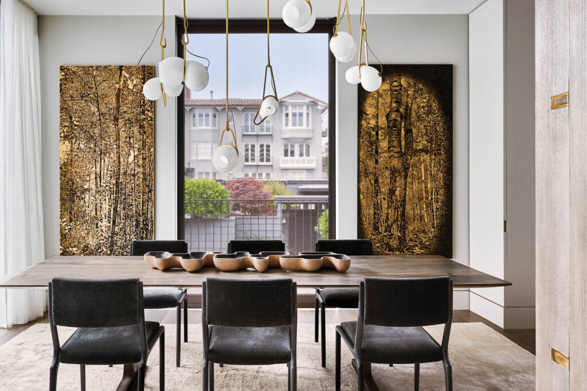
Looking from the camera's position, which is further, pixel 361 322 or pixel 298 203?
pixel 298 203

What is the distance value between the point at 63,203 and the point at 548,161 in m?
3.98

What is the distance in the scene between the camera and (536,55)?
2.81ft

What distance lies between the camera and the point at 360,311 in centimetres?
172

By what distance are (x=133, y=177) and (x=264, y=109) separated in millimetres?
1950

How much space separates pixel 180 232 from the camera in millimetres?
3818

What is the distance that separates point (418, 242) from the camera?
12.1ft

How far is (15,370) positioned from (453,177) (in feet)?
12.8

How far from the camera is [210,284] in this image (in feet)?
5.41

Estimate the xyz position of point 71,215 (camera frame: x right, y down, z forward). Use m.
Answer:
(-2.18, 0.20, 3.61)

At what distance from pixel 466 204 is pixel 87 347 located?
3.40 metres

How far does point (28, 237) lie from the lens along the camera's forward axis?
11.0 feet

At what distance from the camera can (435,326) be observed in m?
3.24

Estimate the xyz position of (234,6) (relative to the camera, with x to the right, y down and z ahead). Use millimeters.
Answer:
(-564, -1823, 3516)

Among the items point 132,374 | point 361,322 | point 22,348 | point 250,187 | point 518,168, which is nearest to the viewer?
point 361,322

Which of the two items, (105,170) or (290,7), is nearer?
(290,7)

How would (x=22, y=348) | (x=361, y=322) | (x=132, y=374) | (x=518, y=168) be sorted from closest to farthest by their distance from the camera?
(x=361, y=322), (x=132, y=374), (x=22, y=348), (x=518, y=168)

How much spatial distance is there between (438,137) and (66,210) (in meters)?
3.75

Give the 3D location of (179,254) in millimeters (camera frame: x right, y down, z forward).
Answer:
(-746, 385, 2387)

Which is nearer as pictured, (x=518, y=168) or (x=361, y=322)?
(x=361, y=322)

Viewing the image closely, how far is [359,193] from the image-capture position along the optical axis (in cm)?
367

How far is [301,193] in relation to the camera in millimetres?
3900

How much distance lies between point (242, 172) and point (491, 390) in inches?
109
